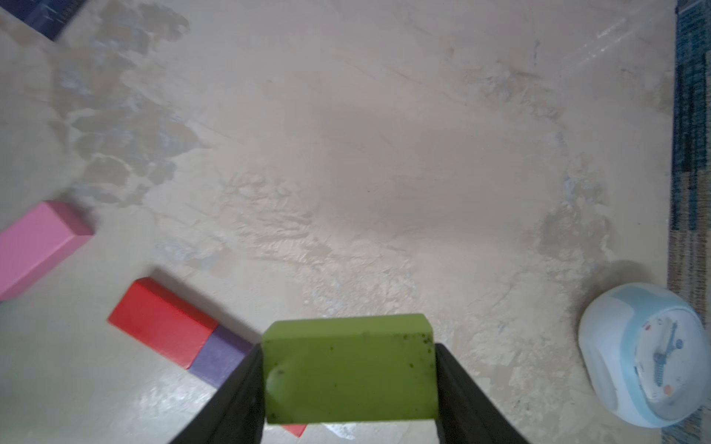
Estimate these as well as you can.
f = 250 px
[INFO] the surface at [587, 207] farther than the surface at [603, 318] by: 1.4 in
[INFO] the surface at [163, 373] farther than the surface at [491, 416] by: 4.8 in
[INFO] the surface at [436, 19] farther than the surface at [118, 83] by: 1.9 in
